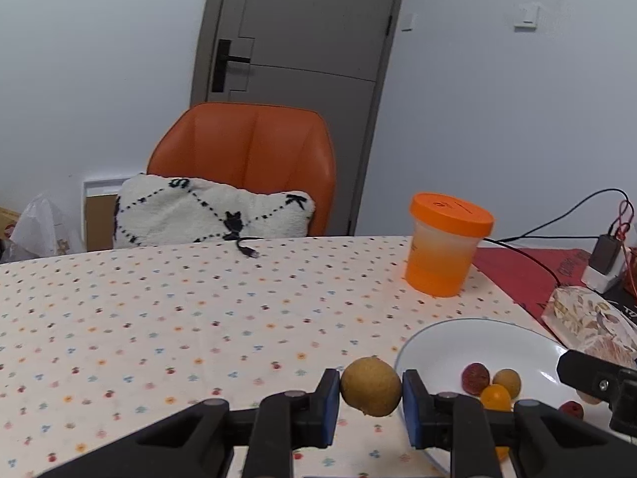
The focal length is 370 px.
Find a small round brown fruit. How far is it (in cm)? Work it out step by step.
Position in the image: (369, 381)
Edge pixels: (359, 409), (384, 363)
Apparent size = √((384 - 359)² + (409 - 363)²) = 52 px
True size ≈ 2.1 cm
Distance = focal length × true size / apparent size = 370 × 2.1 / 52 = 14.9 cm
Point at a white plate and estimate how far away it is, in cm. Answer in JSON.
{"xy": [441, 350], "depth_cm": 30.6}
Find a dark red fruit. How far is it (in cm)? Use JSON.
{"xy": [474, 374], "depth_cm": 28.4}
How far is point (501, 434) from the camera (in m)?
0.095
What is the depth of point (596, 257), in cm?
57.4
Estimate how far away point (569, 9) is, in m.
0.693
